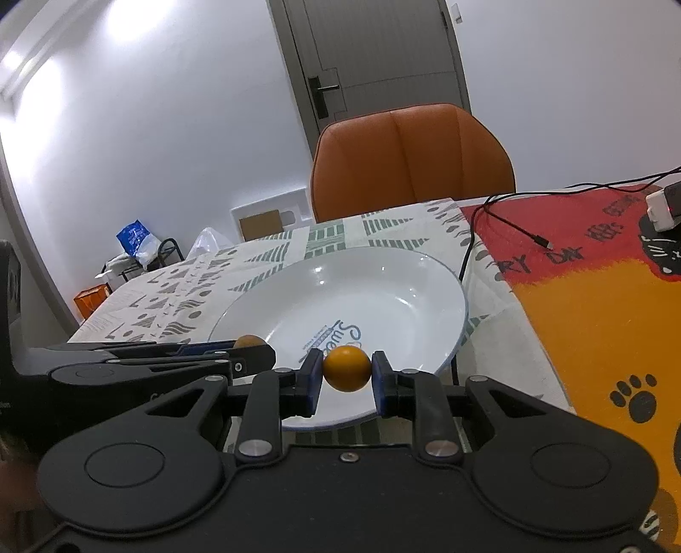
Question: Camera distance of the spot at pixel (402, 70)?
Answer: Approximately 134.5 cm.

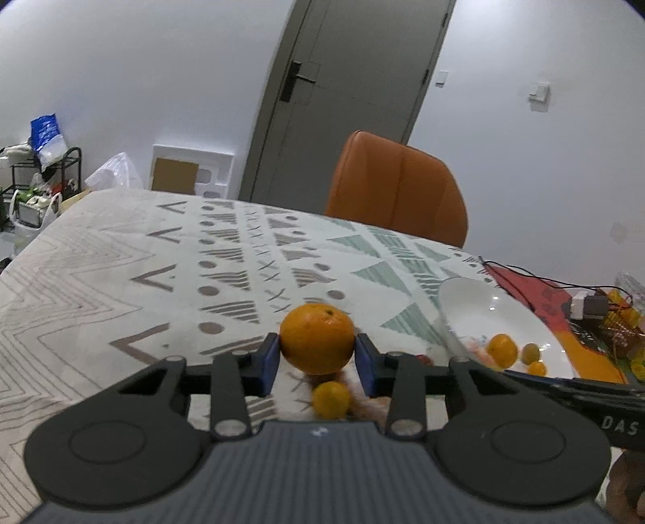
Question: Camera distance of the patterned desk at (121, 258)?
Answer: Approximately 24.5 cm.

